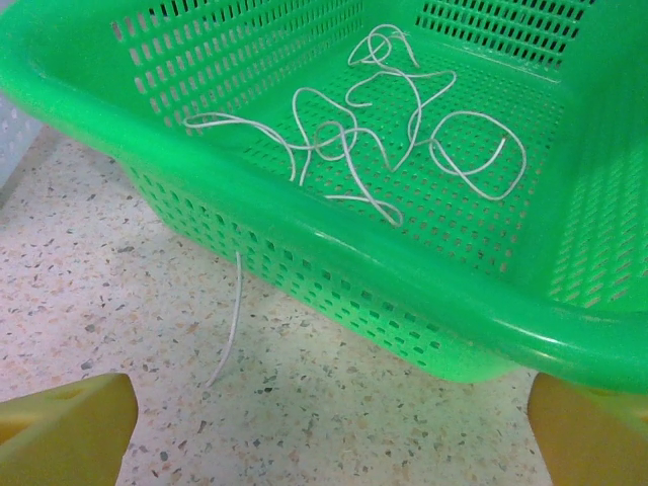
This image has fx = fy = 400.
Prompt: The green basket seen at (404, 278) closer than 5 cm to the lens?
Response: No.

Prompt: Tell me if the spot at pixel (503, 74) is farther away than the spot at pixel (604, 171).
Response: Yes.

Prompt: Tell me how far into the scene the spot at pixel (77, 26) sits, measured from the camera. Answer in cm.
Response: About 16.0 cm from the camera.

